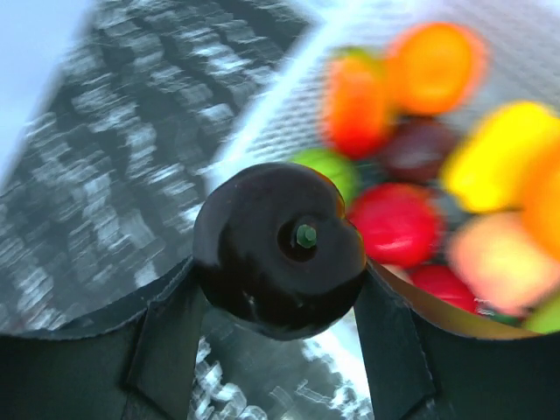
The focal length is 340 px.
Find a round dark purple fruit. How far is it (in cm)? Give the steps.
Position in the image: (278, 255)
Endpoints: (238, 173), (314, 334)
Size in the image = sqrt((314 - 238)**2 + (334 - 173)**2) = 178 px
Actual size ~ 6.0 cm
Distance = focal length * actual size / size in the image = 340 * 6.0 / 178 = 11.5 cm
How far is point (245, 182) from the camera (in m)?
0.12
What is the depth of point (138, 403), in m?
0.07
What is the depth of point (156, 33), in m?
0.47
